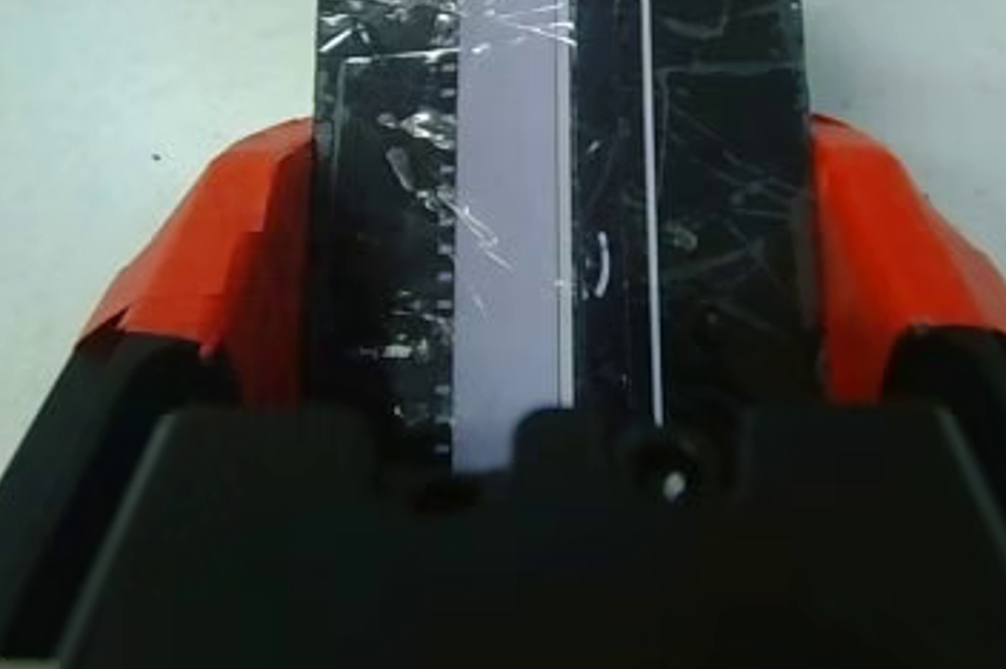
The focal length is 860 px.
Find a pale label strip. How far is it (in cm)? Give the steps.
Location: (518, 158)
Endpoints: (458, 170), (569, 172)
Span in the image = sqrt((569 - 458)^2 + (172 - 170)^2) = 111 px
True span: about 1.3 cm
Distance from the camera = focal length * true span / span in the image = 860 * 1.3 / 111 = 10.1 cm
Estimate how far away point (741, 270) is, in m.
0.10
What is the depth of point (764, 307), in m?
0.10
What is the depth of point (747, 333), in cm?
9.6
